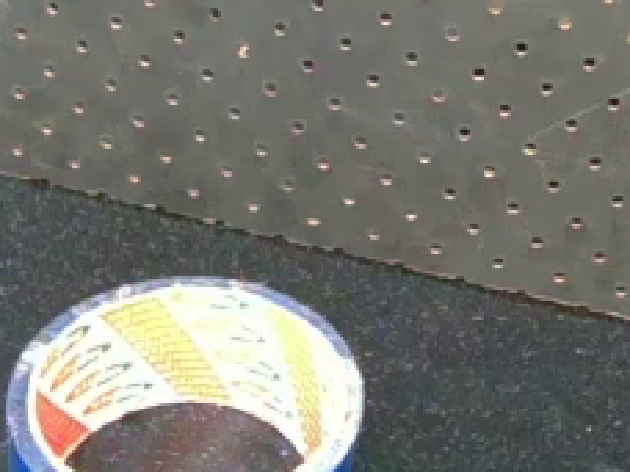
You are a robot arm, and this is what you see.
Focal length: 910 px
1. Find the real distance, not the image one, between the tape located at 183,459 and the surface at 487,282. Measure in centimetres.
Approximately 14.8 cm.
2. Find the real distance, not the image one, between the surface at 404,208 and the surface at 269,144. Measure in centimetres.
Approximately 6.0 cm.
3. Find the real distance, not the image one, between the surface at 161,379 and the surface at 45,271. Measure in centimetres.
Approximately 9.0 cm.
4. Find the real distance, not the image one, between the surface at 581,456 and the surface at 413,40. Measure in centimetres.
Approximately 16.0 cm.
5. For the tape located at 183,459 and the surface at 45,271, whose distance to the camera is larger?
The surface at 45,271.
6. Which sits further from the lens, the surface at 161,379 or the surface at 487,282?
The surface at 487,282.
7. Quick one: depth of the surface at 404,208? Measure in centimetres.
Approximately 36.6 cm.
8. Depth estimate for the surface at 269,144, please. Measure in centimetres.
Approximately 36.6 cm.
